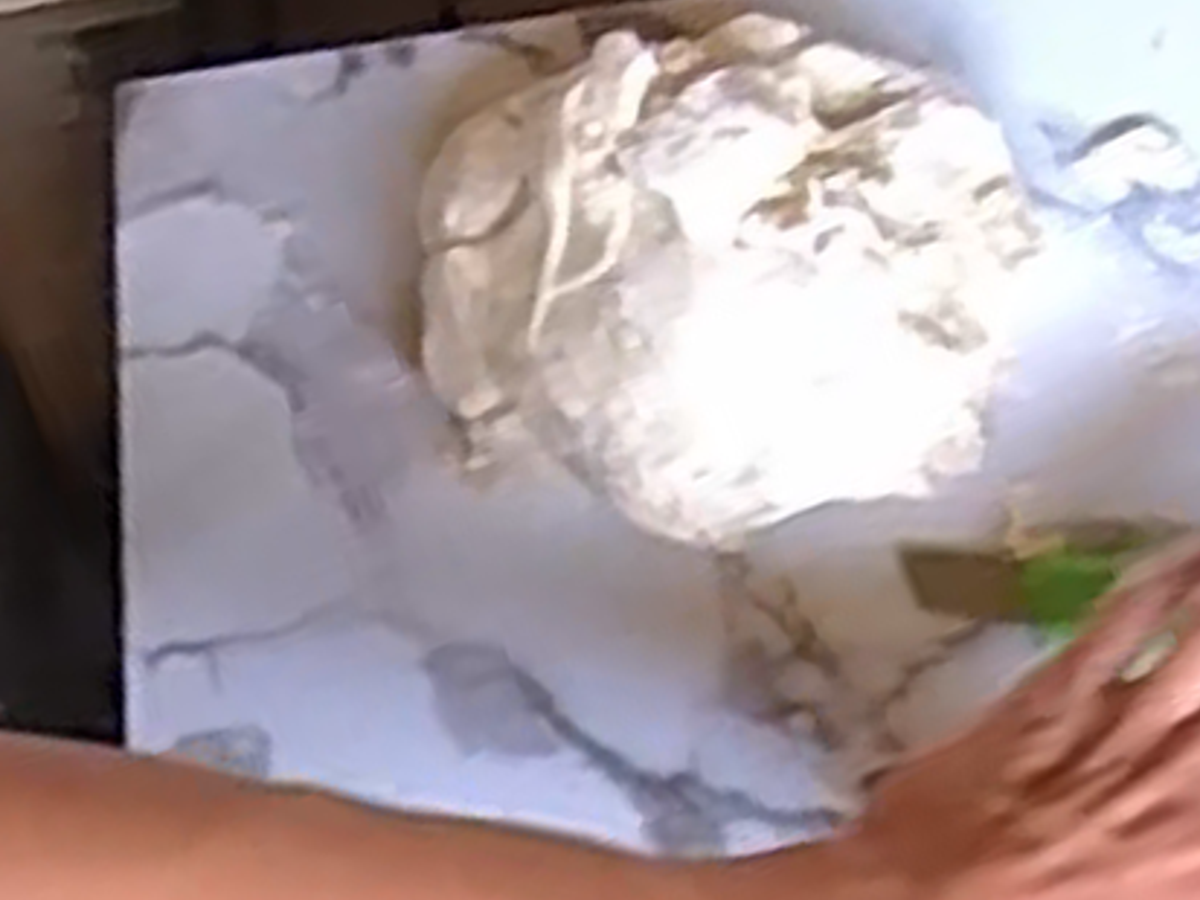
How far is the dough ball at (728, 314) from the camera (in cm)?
58.2
